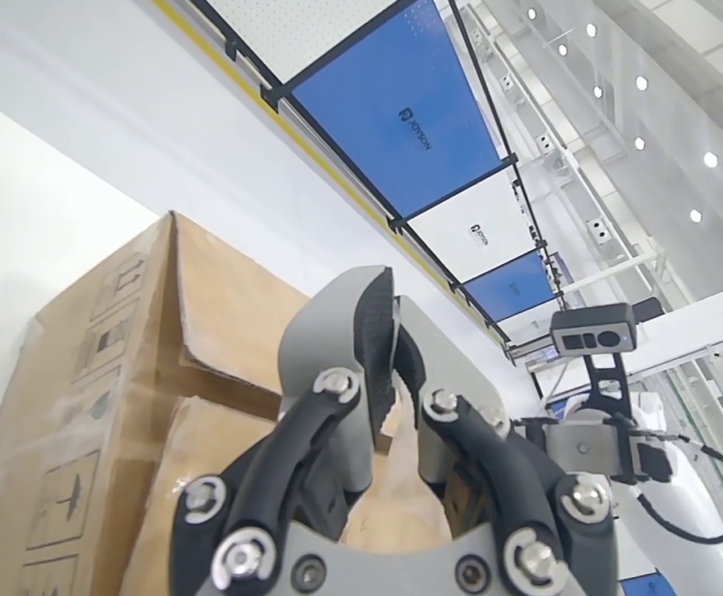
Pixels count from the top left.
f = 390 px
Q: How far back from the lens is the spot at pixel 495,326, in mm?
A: Seen from the camera, the spot at pixel 495,326 lies at a depth of 5696 mm.
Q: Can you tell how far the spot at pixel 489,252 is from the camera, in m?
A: The spot at pixel 489,252 lies at roughly 4.128 m from the camera.
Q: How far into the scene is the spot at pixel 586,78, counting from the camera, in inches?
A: Seen from the camera, the spot at pixel 586,78 lies at a depth of 273.6 in.
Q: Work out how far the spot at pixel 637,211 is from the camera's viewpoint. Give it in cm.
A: The spot at pixel 637,211 has a depth from the camera of 647.4 cm.
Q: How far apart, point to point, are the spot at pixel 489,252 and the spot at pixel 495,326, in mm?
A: Straight-line distance, the spot at pixel 489,252 to the spot at pixel 495,326: 1915 mm.
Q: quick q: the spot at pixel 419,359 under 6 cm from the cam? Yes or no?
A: No
